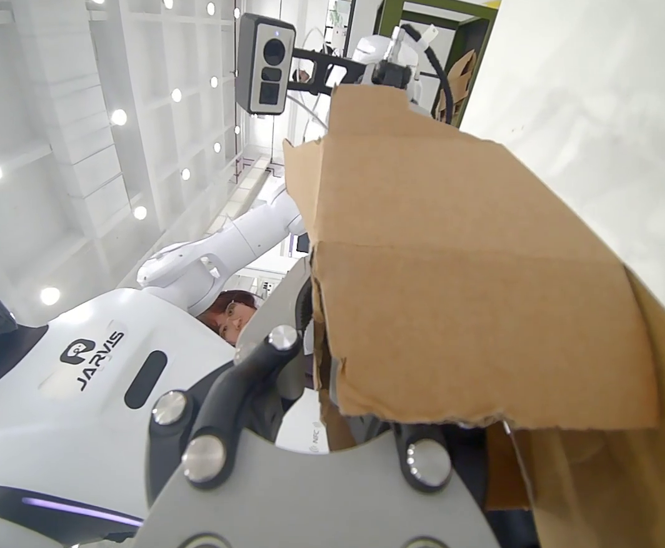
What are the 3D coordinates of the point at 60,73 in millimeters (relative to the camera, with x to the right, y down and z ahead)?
(-3181, -2324, 3045)

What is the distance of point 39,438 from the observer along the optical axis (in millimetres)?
271

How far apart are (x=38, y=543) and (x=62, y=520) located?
0.035 meters

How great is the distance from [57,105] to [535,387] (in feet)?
16.086

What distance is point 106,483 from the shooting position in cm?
28.7

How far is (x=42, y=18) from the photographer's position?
2.658m

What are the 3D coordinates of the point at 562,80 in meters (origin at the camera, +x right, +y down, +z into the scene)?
(0.274, -0.229, 0.320)

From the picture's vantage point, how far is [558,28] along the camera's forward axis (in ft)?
1.062

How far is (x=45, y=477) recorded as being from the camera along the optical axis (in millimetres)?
264

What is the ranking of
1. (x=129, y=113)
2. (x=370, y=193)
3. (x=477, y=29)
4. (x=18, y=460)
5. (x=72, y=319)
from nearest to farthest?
(x=370, y=193) < (x=18, y=460) < (x=72, y=319) < (x=477, y=29) < (x=129, y=113)

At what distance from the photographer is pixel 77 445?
28.0 cm

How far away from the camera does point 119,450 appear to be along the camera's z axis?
11.74 inches

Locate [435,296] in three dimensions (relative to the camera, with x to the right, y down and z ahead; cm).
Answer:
(2.4, 0.5, 7.0)

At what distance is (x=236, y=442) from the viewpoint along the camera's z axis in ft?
0.212

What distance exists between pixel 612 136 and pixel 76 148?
4.989 meters

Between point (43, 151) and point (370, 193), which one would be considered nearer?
point (370, 193)

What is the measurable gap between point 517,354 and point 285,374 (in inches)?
2.23

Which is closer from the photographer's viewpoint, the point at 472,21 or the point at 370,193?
the point at 370,193

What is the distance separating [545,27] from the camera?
344 mm

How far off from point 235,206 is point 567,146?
6716 mm

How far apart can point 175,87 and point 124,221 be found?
2.471m

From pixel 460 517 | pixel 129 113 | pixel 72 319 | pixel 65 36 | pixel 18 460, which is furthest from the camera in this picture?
pixel 129 113

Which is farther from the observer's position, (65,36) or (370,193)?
(65,36)
